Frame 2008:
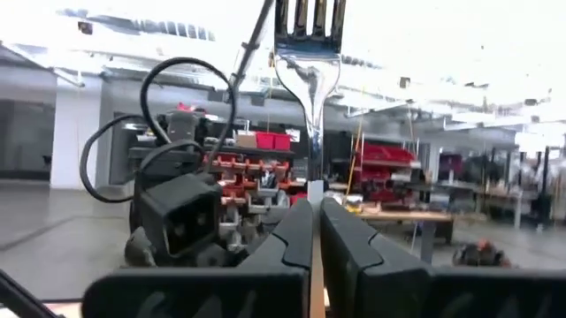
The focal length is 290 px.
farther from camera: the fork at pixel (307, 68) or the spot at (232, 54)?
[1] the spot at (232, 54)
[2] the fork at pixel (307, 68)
[1] the spot at (232, 54)
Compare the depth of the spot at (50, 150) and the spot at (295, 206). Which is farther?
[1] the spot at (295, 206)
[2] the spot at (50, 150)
[2] the spot at (50, 150)
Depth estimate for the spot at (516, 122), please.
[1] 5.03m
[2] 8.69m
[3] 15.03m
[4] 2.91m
[1] 5.03m
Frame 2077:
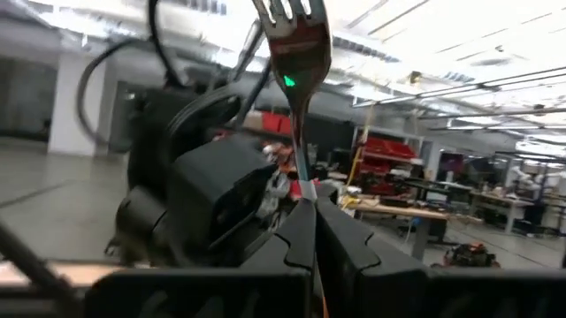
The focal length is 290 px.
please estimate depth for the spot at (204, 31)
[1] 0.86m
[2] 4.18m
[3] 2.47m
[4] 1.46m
[2] 4.18m
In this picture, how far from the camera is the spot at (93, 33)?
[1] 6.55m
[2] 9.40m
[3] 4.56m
[3] 4.56m
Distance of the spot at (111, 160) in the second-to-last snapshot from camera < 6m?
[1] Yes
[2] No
[1] Yes
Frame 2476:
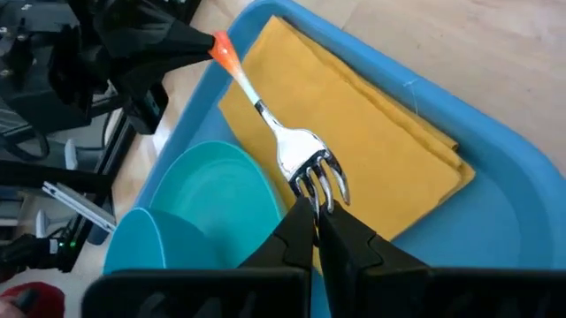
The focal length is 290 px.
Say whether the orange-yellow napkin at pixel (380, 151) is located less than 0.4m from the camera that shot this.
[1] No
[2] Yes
[2] Yes
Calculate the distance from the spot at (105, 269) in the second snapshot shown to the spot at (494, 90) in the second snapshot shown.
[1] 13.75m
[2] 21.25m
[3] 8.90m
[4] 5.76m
[4] 5.76m
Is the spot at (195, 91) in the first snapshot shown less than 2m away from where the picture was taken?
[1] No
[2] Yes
[1] No
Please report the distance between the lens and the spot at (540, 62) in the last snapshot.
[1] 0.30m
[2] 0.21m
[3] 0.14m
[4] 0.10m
[3] 0.14m
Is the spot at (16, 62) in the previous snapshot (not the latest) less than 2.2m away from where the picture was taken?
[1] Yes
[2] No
[2] No
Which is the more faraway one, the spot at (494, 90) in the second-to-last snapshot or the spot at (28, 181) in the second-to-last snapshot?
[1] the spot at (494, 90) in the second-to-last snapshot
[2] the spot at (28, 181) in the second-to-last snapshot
[1] the spot at (494, 90) in the second-to-last snapshot
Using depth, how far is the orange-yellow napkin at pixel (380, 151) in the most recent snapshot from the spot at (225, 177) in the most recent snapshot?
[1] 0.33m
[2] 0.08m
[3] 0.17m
[3] 0.17m
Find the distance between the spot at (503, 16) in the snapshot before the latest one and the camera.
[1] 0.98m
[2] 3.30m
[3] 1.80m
[2] 3.30m
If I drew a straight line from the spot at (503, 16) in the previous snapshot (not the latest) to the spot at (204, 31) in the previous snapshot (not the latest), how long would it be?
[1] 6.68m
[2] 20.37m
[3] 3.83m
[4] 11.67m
[3] 3.83m
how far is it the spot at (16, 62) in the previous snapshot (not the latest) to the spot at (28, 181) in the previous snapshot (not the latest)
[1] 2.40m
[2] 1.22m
[1] 2.40m
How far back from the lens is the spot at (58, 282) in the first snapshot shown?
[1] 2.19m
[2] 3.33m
[1] 2.19m
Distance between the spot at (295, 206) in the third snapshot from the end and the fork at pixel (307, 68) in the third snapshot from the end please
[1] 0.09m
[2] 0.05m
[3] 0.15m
[2] 0.05m
